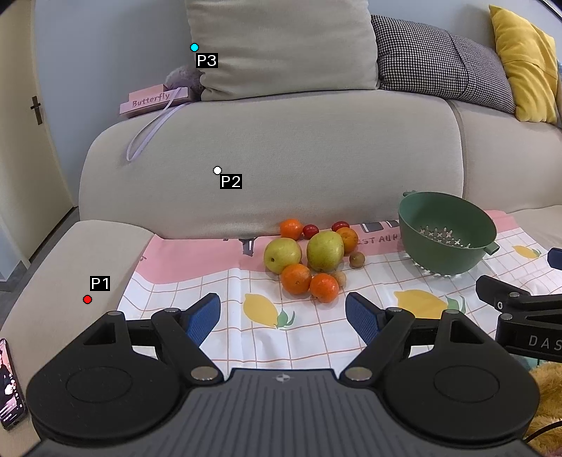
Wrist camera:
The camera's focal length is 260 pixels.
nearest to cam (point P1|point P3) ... point P1
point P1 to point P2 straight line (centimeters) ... 34.8
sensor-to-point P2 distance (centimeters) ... 51.0
